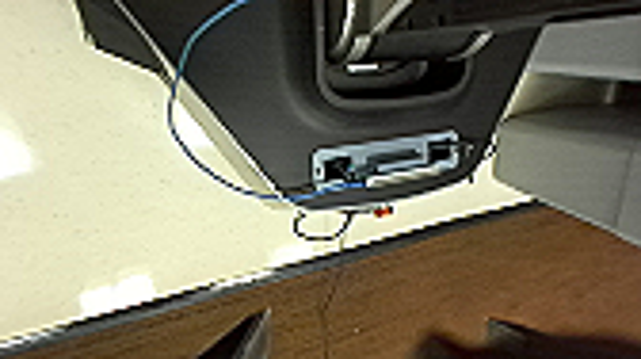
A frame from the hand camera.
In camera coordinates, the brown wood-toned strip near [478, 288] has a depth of 115.5 cm.
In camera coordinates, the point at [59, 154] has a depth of 63.4 cm.
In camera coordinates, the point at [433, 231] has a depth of 103.4 cm.
